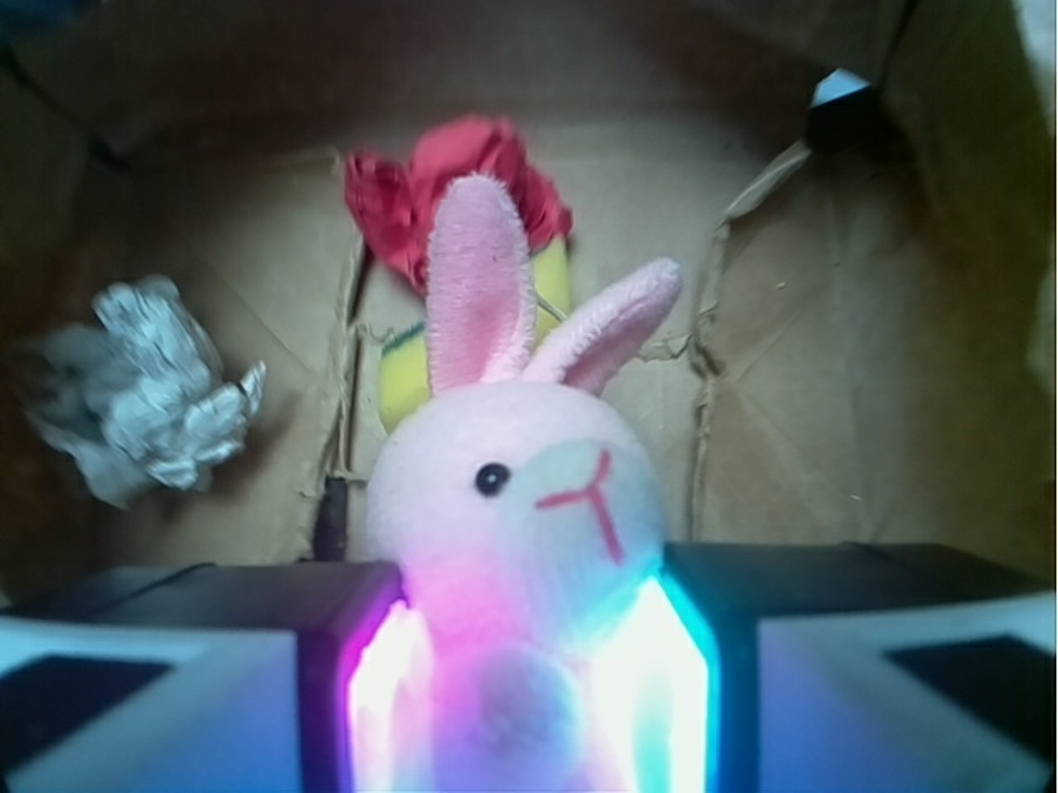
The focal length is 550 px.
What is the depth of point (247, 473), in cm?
16.4
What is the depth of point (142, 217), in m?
0.179
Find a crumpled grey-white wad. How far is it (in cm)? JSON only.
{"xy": [141, 407], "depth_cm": 13.3}
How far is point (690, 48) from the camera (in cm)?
16.4
